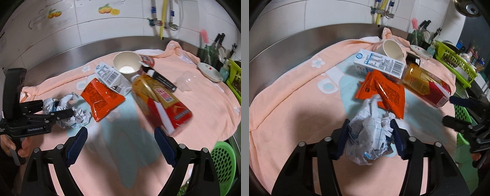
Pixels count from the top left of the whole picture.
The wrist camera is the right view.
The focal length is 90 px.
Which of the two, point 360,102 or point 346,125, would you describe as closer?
point 346,125

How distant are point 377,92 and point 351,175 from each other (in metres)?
0.145

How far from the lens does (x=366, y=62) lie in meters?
0.188

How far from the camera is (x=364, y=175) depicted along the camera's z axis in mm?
101

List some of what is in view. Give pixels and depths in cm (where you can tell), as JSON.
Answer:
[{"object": "tipped paper cup", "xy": [393, 49], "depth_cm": 21.8}, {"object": "white milk carton", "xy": [378, 63], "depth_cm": 18.6}, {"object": "orange snack wrapper", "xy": [383, 93], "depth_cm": 16.3}, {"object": "green rack", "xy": [456, 63]}, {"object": "crumpled white paper ball", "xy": [369, 140], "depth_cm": 8.0}, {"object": "steel counter", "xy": [293, 40]}]

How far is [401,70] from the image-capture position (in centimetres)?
18.1

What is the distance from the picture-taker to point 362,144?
0.272 ft

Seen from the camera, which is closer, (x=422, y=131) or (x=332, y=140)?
(x=332, y=140)

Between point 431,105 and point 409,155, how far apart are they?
21.6 centimetres

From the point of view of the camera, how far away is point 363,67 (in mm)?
198

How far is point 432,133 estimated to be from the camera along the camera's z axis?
165 millimetres

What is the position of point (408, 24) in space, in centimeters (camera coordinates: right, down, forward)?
(30.1, -56.4, 51.3)

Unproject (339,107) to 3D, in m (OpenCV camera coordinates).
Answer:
(-0.059, 0.018, 0.171)

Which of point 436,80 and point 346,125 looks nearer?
point 346,125

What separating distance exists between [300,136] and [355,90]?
0.151 m

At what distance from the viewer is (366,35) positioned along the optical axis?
0.426 m

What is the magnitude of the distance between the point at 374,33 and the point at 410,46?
0.279m

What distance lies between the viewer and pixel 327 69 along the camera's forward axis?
0.767 feet
